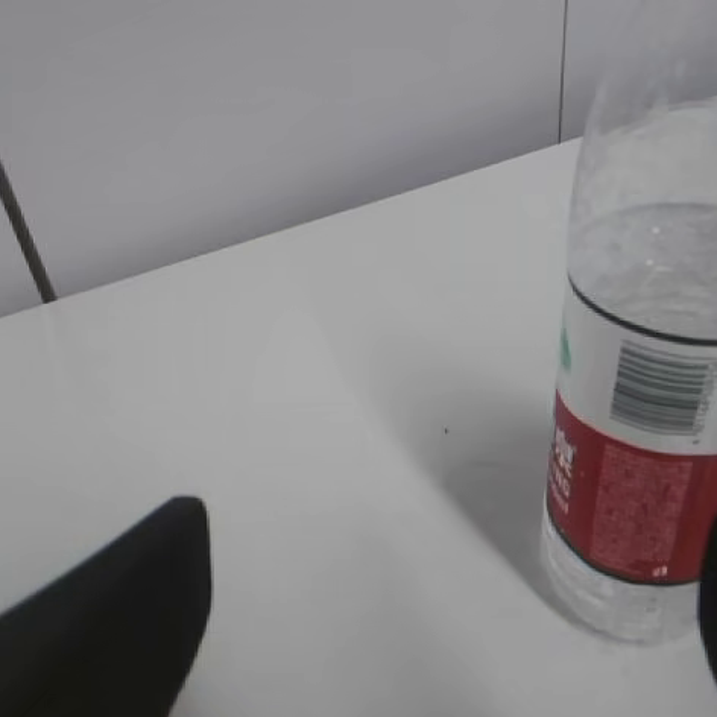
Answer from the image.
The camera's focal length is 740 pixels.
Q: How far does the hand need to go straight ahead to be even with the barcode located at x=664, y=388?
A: It's 58 mm.
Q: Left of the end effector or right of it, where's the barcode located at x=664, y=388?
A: Right!
